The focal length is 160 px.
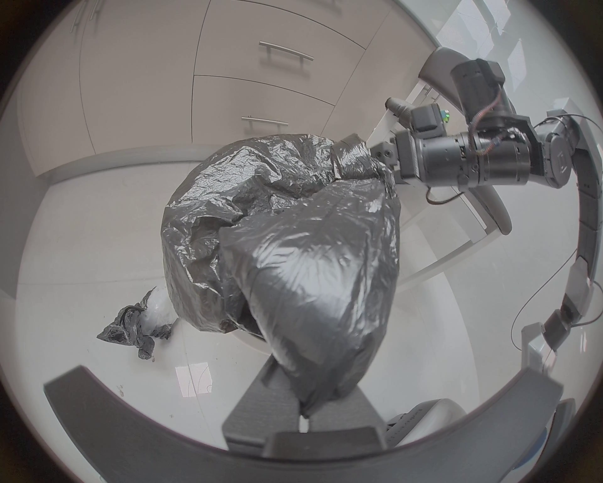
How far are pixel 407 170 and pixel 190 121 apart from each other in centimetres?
57.7

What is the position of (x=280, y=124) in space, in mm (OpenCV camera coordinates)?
(-68, -387, 462)

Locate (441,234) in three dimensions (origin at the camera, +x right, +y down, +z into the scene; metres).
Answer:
(0.867, -0.044, 0.807)

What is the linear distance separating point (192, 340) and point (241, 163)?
36.8 centimetres

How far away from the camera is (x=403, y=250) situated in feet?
2.437

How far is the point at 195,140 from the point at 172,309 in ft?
1.652

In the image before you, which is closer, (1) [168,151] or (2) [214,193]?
(2) [214,193]

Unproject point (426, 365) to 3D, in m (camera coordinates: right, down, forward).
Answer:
(0.505, 0.498, 0.447)

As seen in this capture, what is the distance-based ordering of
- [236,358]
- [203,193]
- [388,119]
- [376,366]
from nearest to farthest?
[203,193]
[388,119]
[236,358]
[376,366]

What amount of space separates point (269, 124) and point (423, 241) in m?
1.058

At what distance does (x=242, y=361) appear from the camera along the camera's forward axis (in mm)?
296

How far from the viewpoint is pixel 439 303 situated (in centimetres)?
65.8

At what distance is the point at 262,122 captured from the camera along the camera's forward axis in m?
0.436

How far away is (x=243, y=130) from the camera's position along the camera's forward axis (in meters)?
0.456

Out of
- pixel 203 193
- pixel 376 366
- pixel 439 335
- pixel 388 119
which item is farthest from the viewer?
pixel 439 335

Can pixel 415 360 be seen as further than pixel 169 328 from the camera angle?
Yes

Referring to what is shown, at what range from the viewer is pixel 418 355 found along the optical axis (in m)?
0.461

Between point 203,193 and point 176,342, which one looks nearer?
point 203,193

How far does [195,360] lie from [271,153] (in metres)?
0.411

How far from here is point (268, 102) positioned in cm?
39.9

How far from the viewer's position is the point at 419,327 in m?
0.533

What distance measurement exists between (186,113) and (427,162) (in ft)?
1.935

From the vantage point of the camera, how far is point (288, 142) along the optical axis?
0.179 metres
